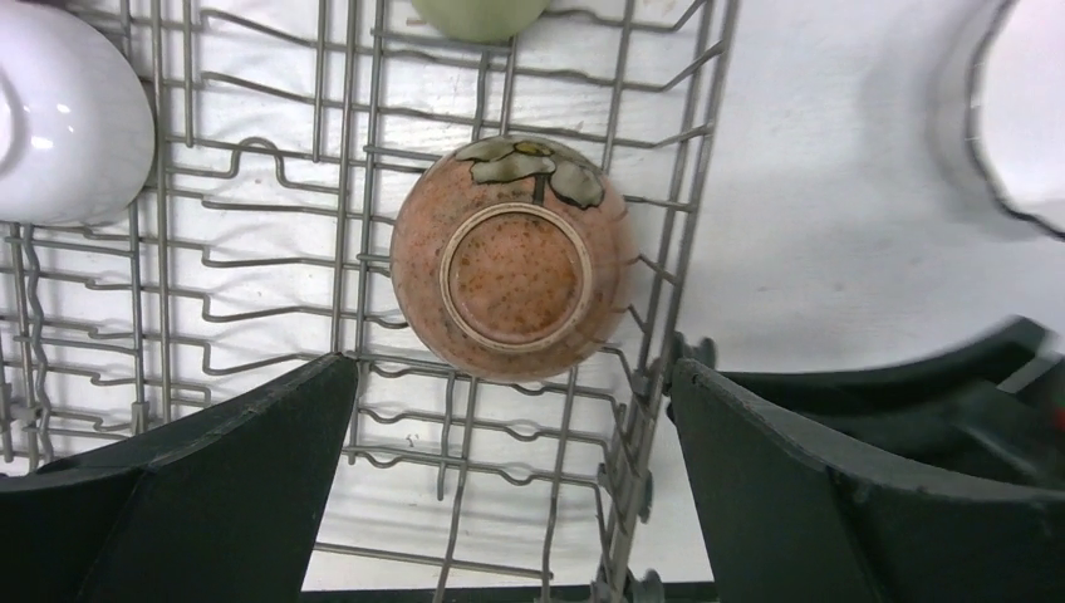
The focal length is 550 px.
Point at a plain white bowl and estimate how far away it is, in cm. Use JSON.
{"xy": [75, 112], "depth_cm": 25.2}
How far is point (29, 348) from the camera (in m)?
0.325
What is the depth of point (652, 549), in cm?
35.2
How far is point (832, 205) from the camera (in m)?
0.298
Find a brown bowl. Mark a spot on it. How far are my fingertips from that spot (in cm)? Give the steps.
Where the fingertips would meet: at (510, 370), depth ~ 14.9 cm
Brown bowl: at (511, 235), depth ~ 23.3 cm
Ahead = object depth - fingertip depth = 23.3 - 14.9 = 8.4 cm
Right of the fingertips ~ -0.2 cm
Down from the fingertips ~ -4.8 cm
Straight-line distance = sqrt(ahead**2 + right**2 + down**2) = sqrt(8.4**2 + (-0.2)**2 + (-4.8)**2) = 9.7 cm
